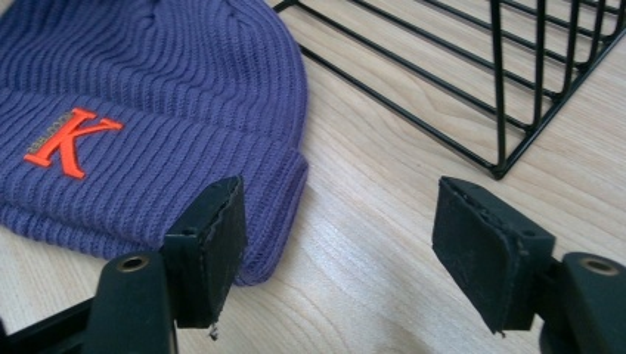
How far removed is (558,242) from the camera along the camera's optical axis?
5.52 inches

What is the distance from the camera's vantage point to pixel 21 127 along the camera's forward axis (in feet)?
0.57

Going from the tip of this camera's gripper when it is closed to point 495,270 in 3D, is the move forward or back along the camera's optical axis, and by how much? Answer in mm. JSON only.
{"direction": "back", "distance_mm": 41}

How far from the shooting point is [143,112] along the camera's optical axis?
17.6cm

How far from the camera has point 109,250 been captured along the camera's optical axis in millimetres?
143

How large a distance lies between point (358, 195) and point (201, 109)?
94 millimetres

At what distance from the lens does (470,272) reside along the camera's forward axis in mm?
81

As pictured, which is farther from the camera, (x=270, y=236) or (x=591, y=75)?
(x=591, y=75)

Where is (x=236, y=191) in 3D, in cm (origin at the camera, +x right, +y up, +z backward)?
(-2.1, -0.4, -8.8)

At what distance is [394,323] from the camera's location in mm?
130

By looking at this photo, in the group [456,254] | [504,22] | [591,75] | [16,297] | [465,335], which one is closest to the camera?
[456,254]

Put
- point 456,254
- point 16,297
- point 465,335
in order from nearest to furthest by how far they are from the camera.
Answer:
point 456,254 < point 465,335 < point 16,297

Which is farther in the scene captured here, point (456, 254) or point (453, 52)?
point (453, 52)

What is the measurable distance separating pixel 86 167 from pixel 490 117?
0.21 meters

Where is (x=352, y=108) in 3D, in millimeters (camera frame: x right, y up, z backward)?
(23, 40, -187)

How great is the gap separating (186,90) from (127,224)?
0.272 ft

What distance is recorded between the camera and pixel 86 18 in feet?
0.67

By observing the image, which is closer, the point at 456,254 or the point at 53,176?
the point at 456,254

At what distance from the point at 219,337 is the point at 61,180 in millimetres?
107

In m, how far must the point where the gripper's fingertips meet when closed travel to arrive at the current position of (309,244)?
0.04

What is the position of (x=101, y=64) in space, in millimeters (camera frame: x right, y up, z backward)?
(-126, 67, -190)

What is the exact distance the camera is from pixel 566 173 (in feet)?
0.51

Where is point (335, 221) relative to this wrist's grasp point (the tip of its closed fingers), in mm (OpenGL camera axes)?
(2, -15, -41)

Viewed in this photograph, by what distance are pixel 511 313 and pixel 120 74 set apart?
213 mm

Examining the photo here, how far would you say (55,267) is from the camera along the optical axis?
0.505 feet

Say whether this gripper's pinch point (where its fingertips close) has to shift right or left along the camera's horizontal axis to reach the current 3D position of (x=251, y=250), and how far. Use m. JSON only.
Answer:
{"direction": "left", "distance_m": 0.031}

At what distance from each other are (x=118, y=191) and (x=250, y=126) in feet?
0.22
